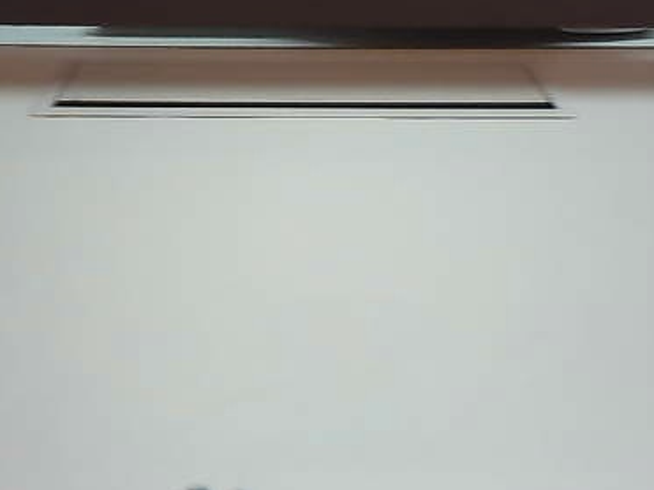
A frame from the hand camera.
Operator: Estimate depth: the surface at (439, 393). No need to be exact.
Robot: about 35 cm
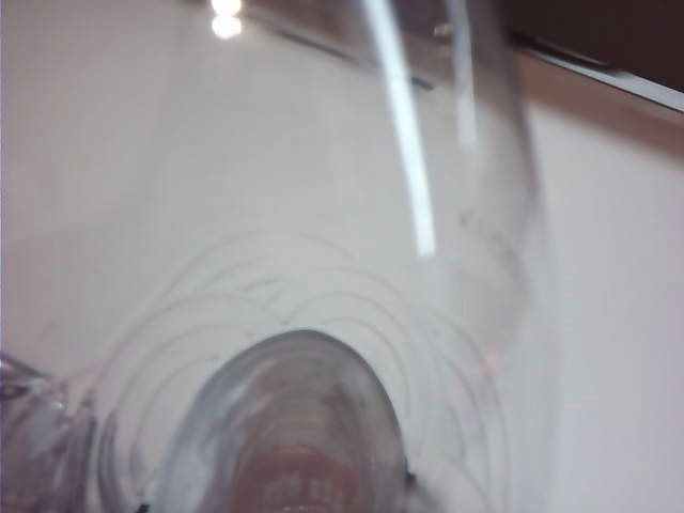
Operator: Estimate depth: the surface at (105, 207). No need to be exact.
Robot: about 28 cm
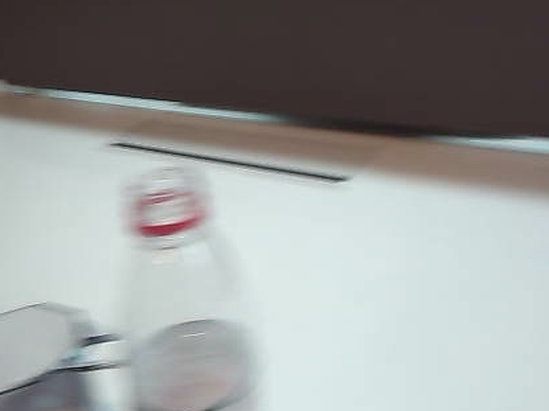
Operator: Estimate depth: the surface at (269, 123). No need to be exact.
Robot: about 90 cm
